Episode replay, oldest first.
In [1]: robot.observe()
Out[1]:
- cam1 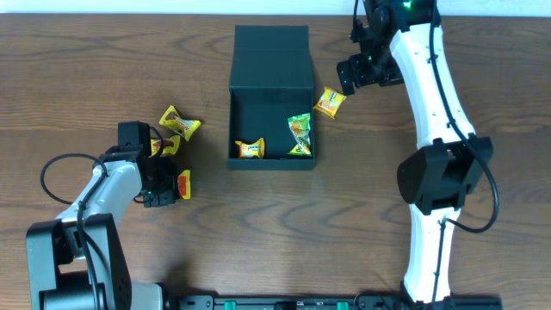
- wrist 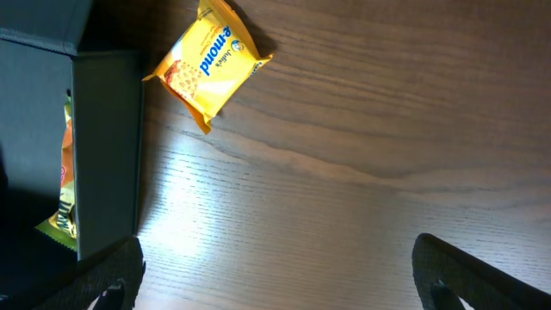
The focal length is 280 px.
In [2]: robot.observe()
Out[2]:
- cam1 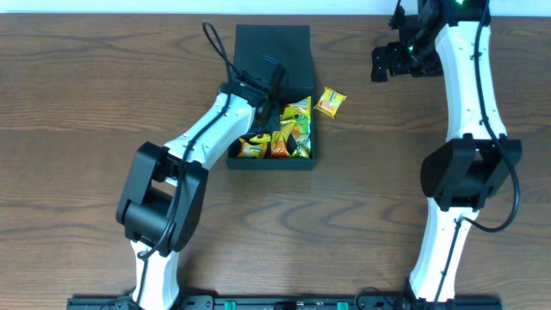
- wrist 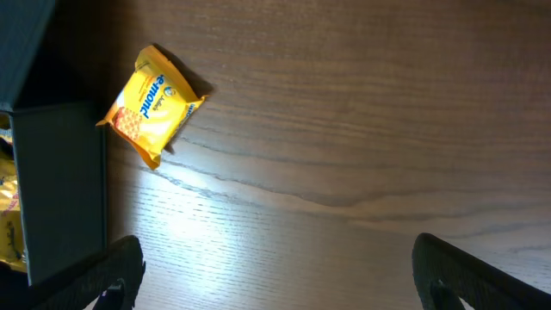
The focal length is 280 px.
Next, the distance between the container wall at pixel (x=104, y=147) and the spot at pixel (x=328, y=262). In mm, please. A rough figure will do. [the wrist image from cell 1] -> 225
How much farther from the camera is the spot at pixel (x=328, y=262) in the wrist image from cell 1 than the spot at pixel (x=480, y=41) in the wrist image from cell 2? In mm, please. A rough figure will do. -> 77
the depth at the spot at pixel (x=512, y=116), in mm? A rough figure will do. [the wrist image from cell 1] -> 228
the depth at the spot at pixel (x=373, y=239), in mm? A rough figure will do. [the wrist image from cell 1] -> 272
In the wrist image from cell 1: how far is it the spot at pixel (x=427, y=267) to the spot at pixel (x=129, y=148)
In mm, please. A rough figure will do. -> 207
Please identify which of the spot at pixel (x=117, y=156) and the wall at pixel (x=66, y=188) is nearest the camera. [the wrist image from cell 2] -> wall at pixel (x=66, y=188)
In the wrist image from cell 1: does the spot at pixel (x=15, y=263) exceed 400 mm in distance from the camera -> No.
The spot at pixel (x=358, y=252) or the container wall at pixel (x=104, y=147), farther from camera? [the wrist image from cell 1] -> spot at pixel (x=358, y=252)
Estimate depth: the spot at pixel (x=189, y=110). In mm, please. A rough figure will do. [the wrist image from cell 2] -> 222
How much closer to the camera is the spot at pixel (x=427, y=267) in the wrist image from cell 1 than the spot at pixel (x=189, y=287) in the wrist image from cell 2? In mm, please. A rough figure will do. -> 208
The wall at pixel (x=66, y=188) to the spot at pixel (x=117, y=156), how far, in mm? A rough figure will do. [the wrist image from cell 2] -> 51
